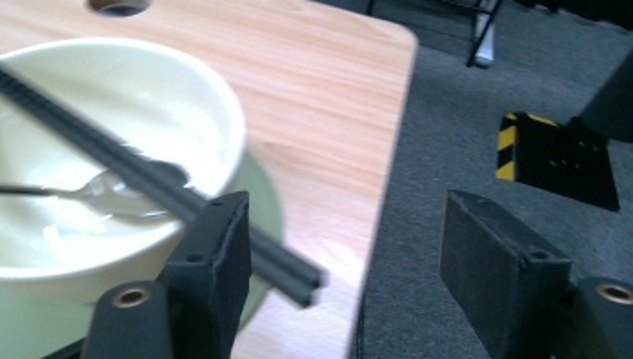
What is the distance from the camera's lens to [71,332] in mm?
167

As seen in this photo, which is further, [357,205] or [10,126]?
[357,205]

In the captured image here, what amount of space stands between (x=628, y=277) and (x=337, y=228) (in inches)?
45.90

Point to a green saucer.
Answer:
(259, 219)

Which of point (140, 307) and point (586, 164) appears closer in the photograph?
point (140, 307)

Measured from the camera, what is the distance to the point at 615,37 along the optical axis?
6.251ft

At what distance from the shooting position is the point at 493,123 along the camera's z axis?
1368 millimetres

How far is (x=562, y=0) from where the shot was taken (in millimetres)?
1904

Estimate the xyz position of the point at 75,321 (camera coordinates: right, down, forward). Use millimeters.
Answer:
(-107, 63, 170)

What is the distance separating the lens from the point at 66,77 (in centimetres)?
18.4

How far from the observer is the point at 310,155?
0.255 meters

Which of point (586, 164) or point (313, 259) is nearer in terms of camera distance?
point (313, 259)

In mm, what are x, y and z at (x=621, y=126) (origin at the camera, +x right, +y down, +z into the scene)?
(846, -146, 1103)

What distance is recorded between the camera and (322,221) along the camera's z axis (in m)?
0.224

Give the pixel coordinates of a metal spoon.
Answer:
(100, 192)

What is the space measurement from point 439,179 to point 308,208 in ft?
3.312

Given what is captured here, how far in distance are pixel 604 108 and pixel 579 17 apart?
1161 millimetres

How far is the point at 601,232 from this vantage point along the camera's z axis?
111.8 cm

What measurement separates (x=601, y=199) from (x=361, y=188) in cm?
123.7

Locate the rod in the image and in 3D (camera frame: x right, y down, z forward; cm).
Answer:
(108, 159), at (-7.0, -0.7, 13.2)

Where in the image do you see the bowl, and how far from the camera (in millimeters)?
(37, 155), 185 millimeters
